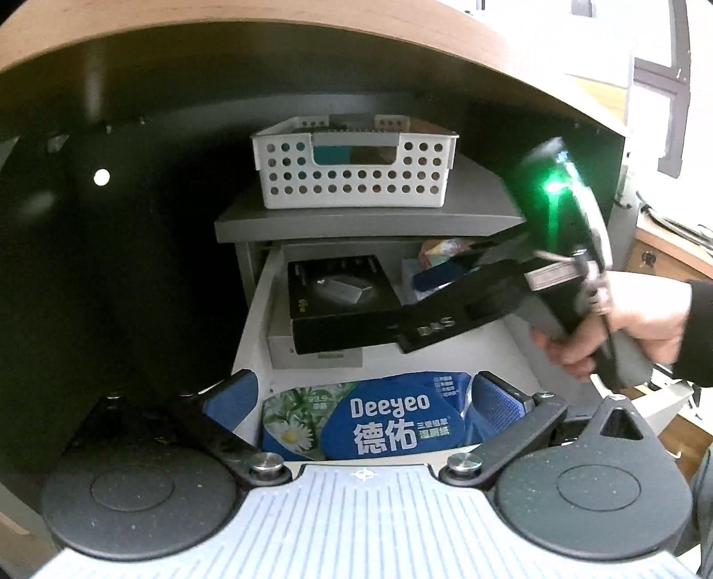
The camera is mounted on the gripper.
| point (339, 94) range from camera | 73.0 cm |
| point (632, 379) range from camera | 18.4 cm |
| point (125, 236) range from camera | 53.8 cm |
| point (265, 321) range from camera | 33.1 cm |
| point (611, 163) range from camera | 76.2 cm |
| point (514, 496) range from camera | 5.0 cm |
